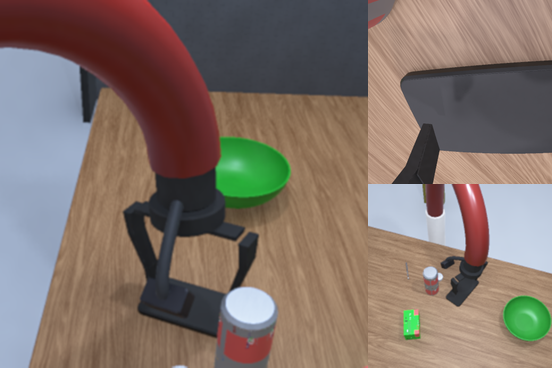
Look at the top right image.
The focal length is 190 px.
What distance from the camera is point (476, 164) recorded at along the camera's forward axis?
158 millimetres

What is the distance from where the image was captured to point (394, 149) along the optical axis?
0.18 meters

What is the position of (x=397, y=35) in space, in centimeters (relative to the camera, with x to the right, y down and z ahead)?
(-3.7, -3.2, 10.3)

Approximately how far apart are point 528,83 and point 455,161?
0.350 ft

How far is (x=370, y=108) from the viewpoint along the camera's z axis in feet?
0.51

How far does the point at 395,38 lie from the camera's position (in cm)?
10.5

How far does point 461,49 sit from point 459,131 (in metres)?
0.05

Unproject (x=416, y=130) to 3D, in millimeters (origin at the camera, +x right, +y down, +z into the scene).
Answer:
(-36, 31, 151)

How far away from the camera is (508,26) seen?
0.08 metres

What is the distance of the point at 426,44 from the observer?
10.1 centimetres

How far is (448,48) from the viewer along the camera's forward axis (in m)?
0.10

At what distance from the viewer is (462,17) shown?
8.7 centimetres

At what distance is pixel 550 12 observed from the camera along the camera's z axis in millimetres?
73

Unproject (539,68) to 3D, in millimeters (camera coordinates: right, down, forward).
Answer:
(37, -11, 83)
